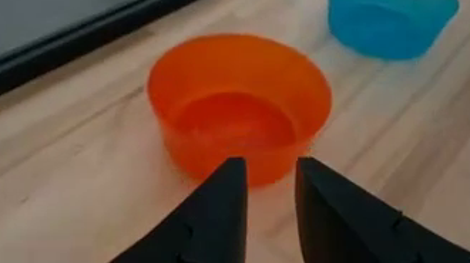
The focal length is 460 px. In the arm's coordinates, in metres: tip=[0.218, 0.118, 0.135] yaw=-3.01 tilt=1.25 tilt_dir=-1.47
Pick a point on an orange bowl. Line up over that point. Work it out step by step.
Orange bowl: pixel (238, 105)
Spot straight below the gripper: below the picture
Gap right in the picture ≈ 0.007 m
Gap up in the picture ≈ 0.197 m
Picture right, in the arm's axes = (cos(yaw), sin(yaw)) = (cos(-3.01), sin(-3.01)) = (-0.991, -0.131)
Picture up, in the arm's axes = (-sin(yaw), cos(yaw)) = (0.131, -0.991)
Move = gap right × picture right + gap up × picture up = 0.007 × (-0.991, -0.131) + 0.197 × (0.131, -0.991) = (0.019, -0.196) m
Target = tip + move = (0.218, 0.118) + (0.019, -0.196) = (0.237, -0.078) m
Distance to move = √(0.019² + (-0.196)²) = 0.197 m
Already lined up (within 0.02 m)? 0.197 ≥ 0.02, so no
